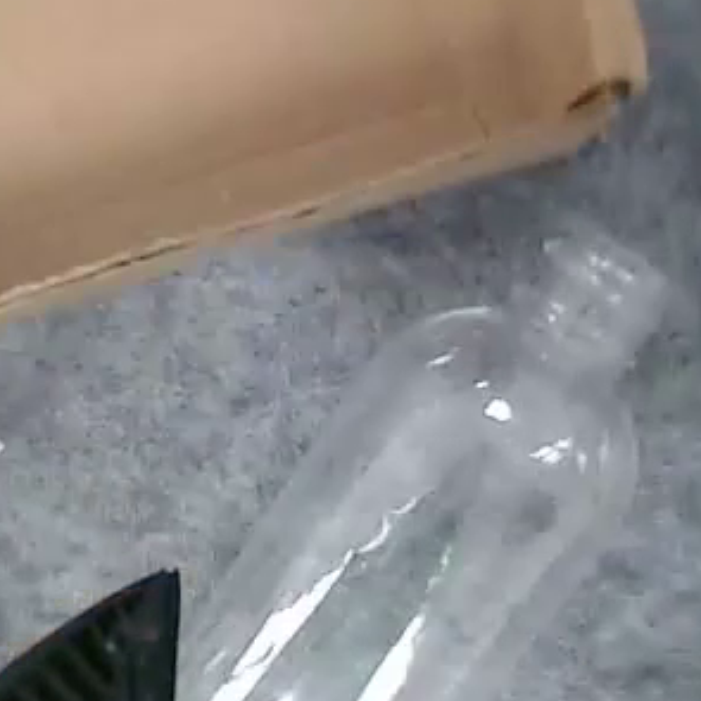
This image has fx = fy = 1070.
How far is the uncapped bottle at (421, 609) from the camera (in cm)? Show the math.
True size ~ 4.8 cm
Edge pixels: (272, 506), (508, 669)
Size in the image = sqrt((508 - 272)**2 + (669 - 506)**2) = 287 px
Depth = focal length * true size / size in the image = 1070 * 4.8 / 287 = 17.9 cm
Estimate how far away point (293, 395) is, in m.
0.178
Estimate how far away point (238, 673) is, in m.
0.188
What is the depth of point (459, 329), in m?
0.171
